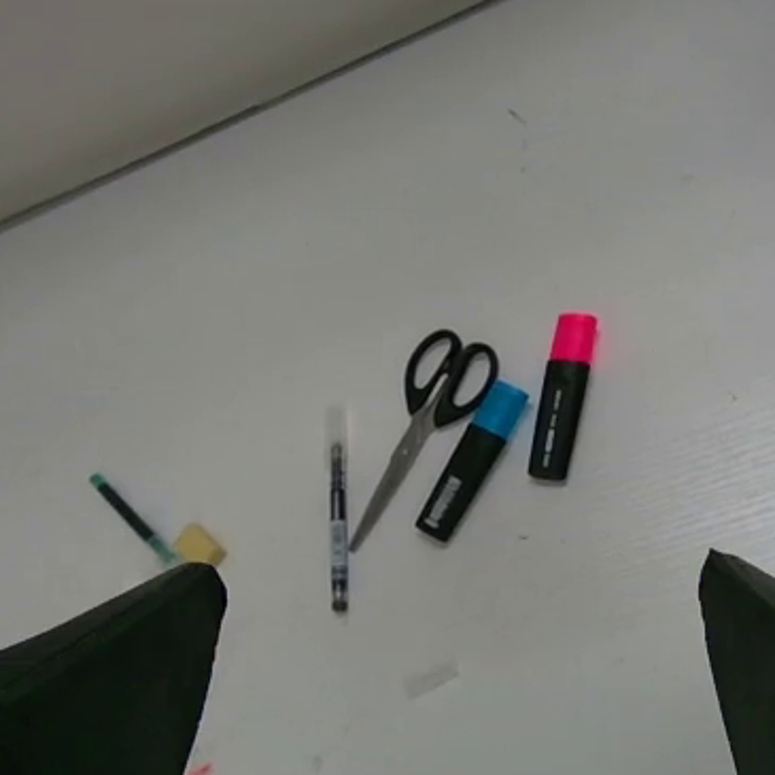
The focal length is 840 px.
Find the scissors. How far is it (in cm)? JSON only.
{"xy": [434, 408], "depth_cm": 54.3}
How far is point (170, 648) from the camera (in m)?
0.13
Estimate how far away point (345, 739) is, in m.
0.49
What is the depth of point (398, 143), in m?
0.64
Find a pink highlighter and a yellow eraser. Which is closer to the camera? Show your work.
Pink highlighter: at (576, 330), depth ~ 51.3 cm
Yellow eraser: at (194, 542), depth ~ 56.5 cm
Compare the depths: 51.3 < 56.5
Closer to the camera: pink highlighter
